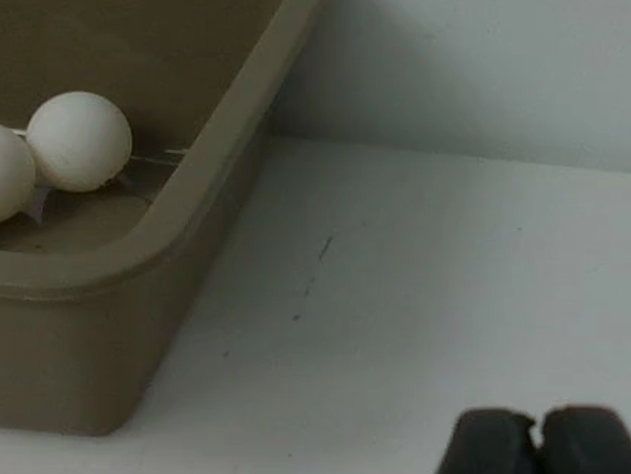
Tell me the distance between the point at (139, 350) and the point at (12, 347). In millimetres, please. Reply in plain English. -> Straight-line distance, the point at (139, 350) to the point at (12, 347): 39 mm.
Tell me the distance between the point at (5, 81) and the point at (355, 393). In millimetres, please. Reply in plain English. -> Straight-line distance, the point at (5, 81) to the point at (355, 393): 228 mm.
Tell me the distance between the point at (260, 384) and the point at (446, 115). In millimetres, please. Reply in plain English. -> Straight-line distance, the point at (260, 384) to the point at (446, 115): 164 mm.
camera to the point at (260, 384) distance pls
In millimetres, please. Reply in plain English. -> The camera is separated from the point at (260, 384) by 488 mm.
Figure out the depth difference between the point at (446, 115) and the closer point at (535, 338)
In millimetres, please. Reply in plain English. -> Subtracting the depth of the point at (535, 338) from that of the point at (446, 115) gives 93 mm.
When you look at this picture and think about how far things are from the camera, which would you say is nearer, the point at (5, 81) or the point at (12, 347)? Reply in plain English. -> Of the point at (5, 81) and the point at (12, 347), the one in front from the camera's view is the point at (12, 347).
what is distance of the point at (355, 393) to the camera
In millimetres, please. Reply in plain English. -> The camera is separated from the point at (355, 393) by 482 mm.
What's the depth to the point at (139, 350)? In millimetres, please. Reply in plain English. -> By my estimate, the point at (139, 350) is 451 mm from the camera.
